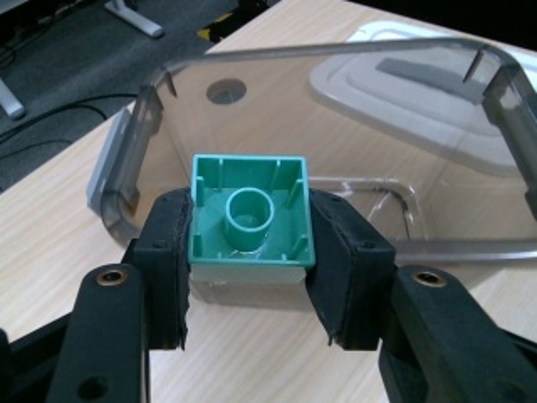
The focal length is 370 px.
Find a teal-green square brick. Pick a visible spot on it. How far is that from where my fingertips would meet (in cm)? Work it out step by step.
Where the fingertips would meet: pixel (247, 225), depth ≈ 11.4 cm
Teal-green square brick: pixel (252, 210), depth ≈ 11.1 cm
Forward = object depth - fingertip depth = 11.1 - 11.4 = -0.3 cm
Right of the fingertips ≈ 0.1 cm
Down from the fingertips ≈ -0.5 cm
Straight-line distance = √(forward² + right² + down²) = √((-0.3)² + 0.1² + (-0.5)²) = 0.6 cm
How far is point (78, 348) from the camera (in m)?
0.05
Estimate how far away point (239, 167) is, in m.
0.11
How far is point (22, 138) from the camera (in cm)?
146.3
